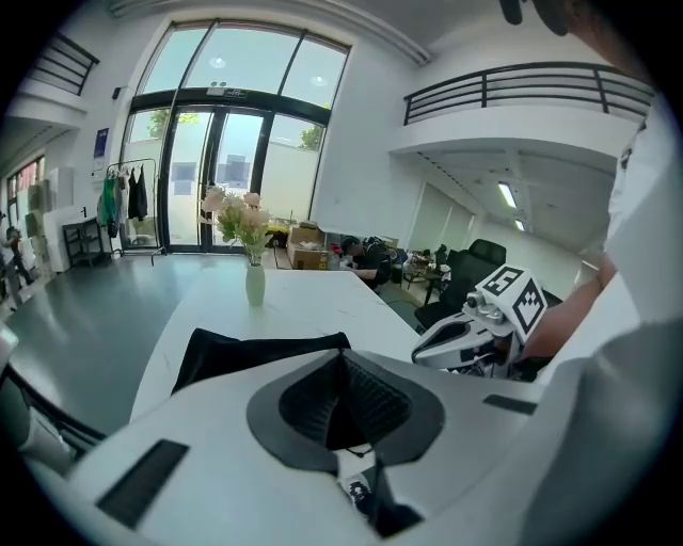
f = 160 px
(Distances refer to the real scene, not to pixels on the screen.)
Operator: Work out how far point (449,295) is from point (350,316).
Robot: 4.2 feet
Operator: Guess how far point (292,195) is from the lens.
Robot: 8.4 feet
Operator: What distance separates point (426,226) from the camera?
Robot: 12.5 feet
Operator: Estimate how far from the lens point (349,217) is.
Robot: 9.4 feet
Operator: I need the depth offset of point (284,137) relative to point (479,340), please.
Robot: 6.4 feet
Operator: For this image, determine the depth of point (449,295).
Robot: 4.3 feet
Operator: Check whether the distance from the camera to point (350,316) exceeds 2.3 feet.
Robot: no
